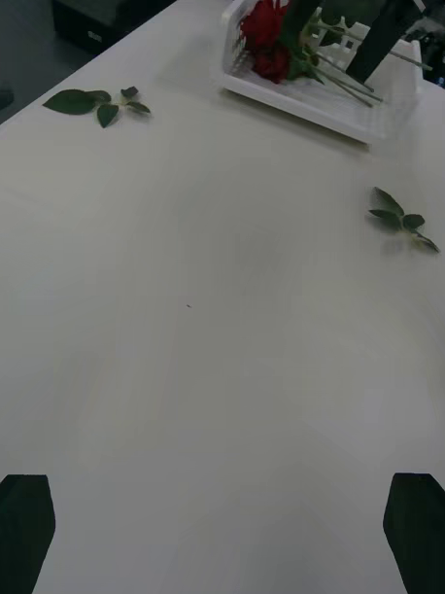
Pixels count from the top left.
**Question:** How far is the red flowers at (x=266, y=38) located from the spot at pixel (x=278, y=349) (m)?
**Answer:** 0.610 m.

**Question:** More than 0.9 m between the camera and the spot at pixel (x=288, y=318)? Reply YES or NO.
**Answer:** NO.

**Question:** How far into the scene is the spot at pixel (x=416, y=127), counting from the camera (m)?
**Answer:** 0.820 m.

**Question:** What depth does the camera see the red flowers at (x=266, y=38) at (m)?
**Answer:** 0.707 m.

